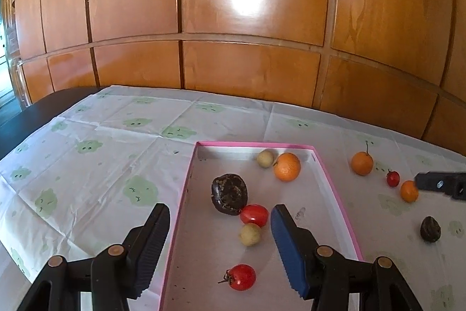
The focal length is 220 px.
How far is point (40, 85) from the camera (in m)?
0.829
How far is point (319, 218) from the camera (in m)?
0.240
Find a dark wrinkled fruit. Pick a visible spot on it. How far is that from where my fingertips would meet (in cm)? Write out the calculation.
Where the fingertips would meet: pixel (219, 206), depth ≈ 13.1 cm
Dark wrinkled fruit: pixel (230, 195), depth ≈ 23.8 cm
Forward = object depth − fingertip depth = 23.8 − 13.1 = 10.7 cm
Right of the fingertips ≈ 1.2 cm
Down from the fingertips ≈ 1.5 cm
Distance = √(forward² + right² + down²) = √(10.7² + 1.2² + 1.5²) = 10.9 cm
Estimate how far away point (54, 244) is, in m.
0.193
